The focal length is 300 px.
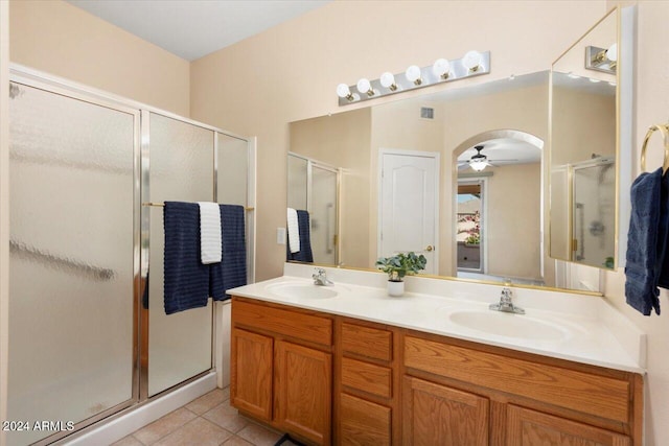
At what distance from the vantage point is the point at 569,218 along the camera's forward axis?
1259 millimetres

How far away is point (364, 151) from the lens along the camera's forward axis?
6.28 feet

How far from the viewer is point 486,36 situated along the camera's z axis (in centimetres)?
156

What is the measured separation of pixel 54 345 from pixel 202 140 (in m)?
1.47

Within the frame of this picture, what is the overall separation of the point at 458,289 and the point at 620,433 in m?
0.79

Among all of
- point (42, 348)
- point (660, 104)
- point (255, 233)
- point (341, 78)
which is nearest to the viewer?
point (660, 104)

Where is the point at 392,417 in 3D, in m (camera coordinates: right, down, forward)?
(0.24, 0.82, 1.27)

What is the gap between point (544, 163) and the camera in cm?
145

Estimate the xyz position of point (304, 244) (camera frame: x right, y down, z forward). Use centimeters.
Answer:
(-22, 16, 218)

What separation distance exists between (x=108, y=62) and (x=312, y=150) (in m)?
1.71

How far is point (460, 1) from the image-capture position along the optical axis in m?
1.63

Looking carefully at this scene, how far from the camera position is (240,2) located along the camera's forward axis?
6.73 feet

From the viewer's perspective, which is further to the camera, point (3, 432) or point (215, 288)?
point (215, 288)

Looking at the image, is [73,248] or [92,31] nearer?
[73,248]

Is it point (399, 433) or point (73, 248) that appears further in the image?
point (73, 248)

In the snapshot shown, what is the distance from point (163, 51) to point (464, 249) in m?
2.91

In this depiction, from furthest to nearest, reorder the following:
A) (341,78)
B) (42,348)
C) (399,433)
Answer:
1. (341,78)
2. (42,348)
3. (399,433)

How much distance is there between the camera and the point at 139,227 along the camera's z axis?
1.85m

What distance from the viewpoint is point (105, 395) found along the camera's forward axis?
1.73m

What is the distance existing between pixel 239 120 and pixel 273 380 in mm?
1973

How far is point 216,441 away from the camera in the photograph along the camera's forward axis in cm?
167

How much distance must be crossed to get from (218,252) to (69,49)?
1742 mm

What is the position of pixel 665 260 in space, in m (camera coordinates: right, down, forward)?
(0.74, 0.08, 0.68)
